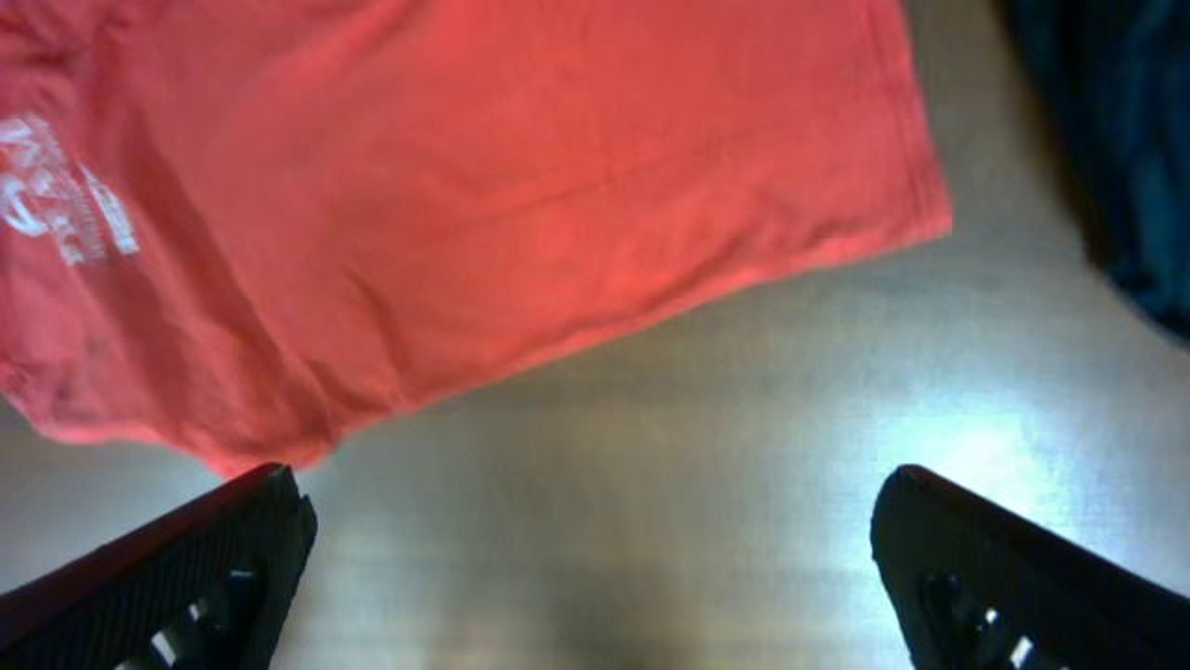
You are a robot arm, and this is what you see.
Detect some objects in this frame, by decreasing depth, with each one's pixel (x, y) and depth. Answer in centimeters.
1. red t-shirt: [238, 235], 40.2 cm
2. dark blue cloth: [1112, 77], 25.5 cm

